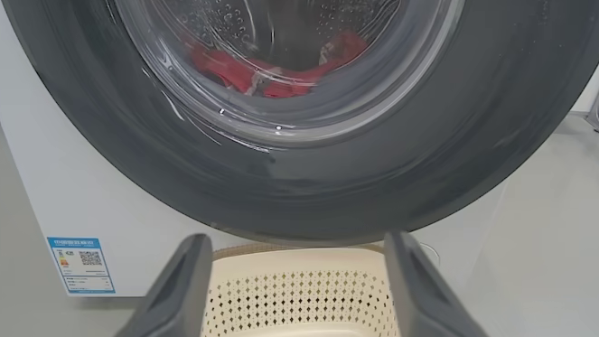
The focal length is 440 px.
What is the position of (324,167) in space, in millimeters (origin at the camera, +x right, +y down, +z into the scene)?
(23, 0, 392)

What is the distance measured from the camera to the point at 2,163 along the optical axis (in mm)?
737

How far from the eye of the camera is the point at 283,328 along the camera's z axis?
0.524 metres

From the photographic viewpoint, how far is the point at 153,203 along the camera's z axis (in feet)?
1.457

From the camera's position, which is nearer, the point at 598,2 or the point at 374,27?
the point at 598,2

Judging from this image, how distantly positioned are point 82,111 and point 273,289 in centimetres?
27.6

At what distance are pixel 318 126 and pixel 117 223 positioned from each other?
0.235 meters

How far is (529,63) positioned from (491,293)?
406 mm

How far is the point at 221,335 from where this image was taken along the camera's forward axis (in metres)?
0.496

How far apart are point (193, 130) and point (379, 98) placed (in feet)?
0.552

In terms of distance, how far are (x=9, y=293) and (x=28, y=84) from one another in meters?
0.322

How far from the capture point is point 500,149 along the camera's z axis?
0.348 m

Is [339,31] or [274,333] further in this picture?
[274,333]

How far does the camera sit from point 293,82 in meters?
0.422

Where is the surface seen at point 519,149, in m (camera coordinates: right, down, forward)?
(0.168, -0.014, 0.337)

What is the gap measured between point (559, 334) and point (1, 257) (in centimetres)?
75.7

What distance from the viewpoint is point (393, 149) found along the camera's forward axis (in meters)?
0.391

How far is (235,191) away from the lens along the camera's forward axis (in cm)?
37.9

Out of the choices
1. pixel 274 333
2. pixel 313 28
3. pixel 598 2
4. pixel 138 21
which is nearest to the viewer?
pixel 598 2

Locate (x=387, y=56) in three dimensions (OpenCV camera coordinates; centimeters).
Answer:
(8.3, -10.5, 41.3)

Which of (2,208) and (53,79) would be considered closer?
(53,79)

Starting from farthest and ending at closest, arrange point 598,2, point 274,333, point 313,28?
point 274,333
point 313,28
point 598,2

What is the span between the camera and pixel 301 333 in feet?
1.742
